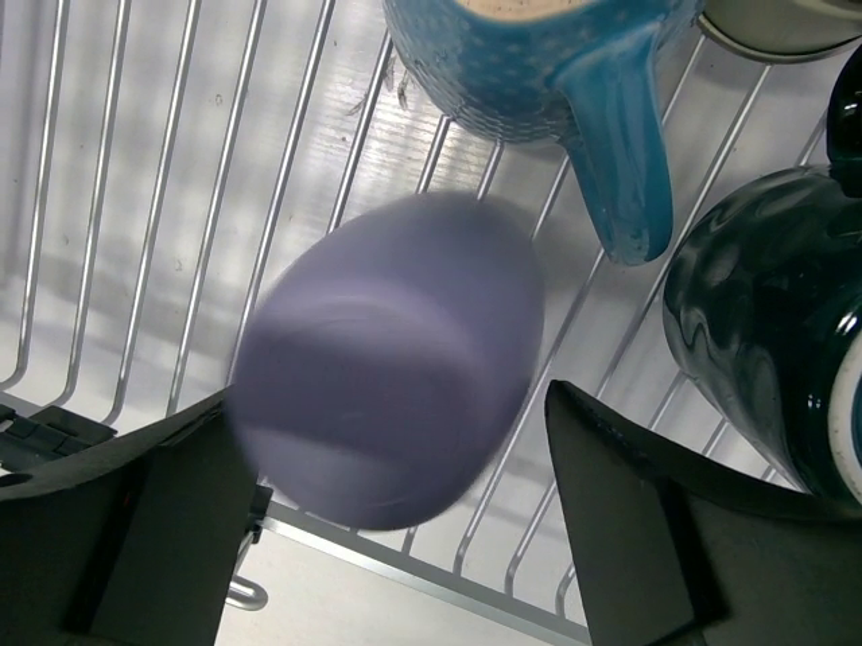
Given that the lavender tumbler near 391,364 won't move, must the light-blue mug near 539,67 go left or right to reach it?
=> left
Should the lavender tumbler near 391,364 go down or up in the frame in order to reach the light-blue mug near 539,67?
=> up
